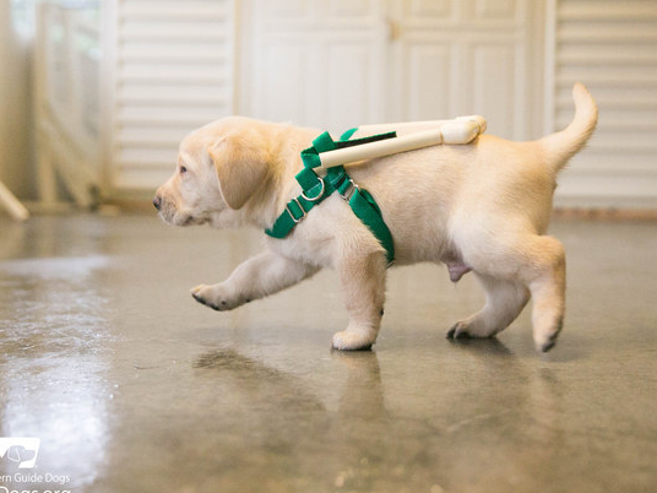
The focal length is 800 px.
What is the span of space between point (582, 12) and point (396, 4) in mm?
1515

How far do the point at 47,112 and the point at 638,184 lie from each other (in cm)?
531

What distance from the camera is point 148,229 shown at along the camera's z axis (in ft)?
15.3

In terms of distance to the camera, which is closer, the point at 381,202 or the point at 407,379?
the point at 407,379

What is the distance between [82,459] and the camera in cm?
84

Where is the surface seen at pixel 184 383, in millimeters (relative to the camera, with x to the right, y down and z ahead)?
(-213, 202, 1173)

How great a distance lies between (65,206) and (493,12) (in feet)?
13.3

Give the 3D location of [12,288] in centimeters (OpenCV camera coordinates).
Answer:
(-86, 12, 217)

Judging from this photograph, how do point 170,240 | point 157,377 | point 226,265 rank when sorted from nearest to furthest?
point 157,377, point 226,265, point 170,240

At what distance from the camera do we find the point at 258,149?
57.7 inches

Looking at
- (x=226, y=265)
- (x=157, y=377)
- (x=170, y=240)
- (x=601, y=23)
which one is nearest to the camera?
(x=157, y=377)

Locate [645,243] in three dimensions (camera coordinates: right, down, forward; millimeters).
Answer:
(1613, -16, 4109)

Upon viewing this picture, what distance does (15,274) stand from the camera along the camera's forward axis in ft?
8.20

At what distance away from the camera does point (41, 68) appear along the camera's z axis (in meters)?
7.45

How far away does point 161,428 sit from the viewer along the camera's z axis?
0.94 metres

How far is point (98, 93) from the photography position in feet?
24.6

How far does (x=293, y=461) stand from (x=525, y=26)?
6.34 m

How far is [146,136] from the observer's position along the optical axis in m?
6.91

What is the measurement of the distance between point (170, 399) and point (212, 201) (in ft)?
1.77

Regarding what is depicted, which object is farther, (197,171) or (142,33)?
(142,33)

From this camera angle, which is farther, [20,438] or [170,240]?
[170,240]

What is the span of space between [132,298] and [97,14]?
19.8 ft

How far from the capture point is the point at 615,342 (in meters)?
1.55
